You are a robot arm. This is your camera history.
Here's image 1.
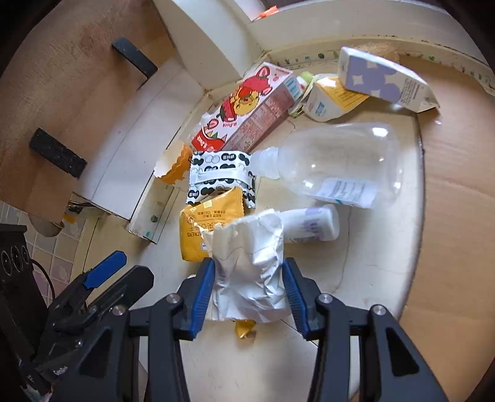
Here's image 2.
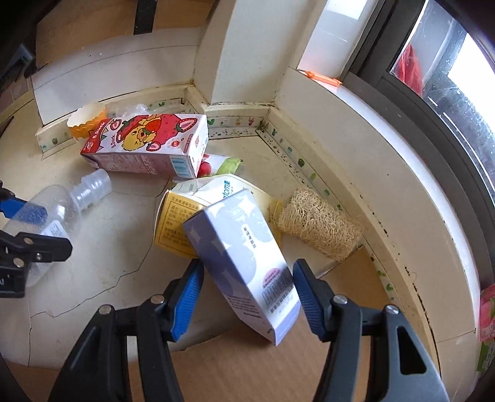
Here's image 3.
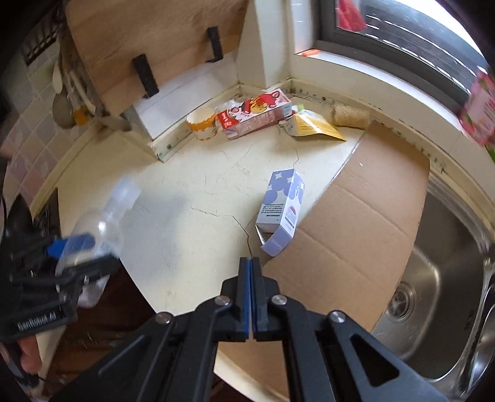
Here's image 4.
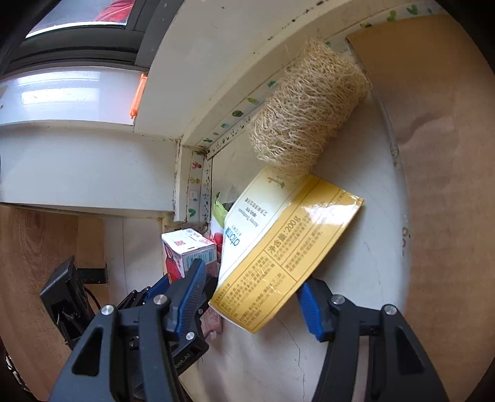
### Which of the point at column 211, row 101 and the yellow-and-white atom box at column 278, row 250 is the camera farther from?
the point at column 211, row 101

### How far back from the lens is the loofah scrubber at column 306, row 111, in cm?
8 centimetres

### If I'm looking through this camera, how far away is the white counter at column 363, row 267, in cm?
9 centimetres

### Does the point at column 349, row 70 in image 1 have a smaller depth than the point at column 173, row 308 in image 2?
nope

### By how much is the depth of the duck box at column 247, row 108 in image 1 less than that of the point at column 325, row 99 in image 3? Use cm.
20 centimetres

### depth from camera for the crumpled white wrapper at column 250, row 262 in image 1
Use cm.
11 centimetres

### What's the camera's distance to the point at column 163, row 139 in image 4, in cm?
23 centimetres

